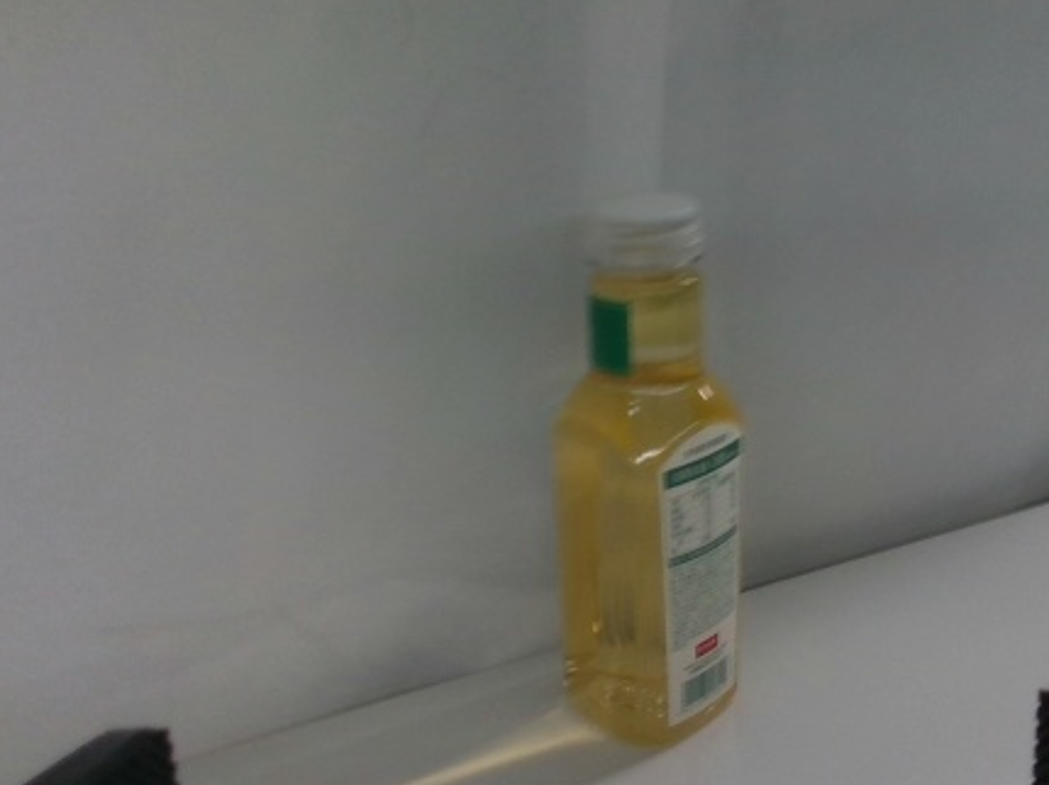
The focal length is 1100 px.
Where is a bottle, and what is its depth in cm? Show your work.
Location: (647, 444)
Edge pixels: (557, 469), (737, 469)
Span in pixels = 737 - 557 = 180 px
Actual span: about 5.8 cm
Depth = focal length * actual span / span in pixels = 1100 * 5.8 / 180 = 35.4 cm
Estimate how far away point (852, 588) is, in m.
0.462
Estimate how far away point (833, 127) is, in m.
0.430
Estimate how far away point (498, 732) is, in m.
0.407
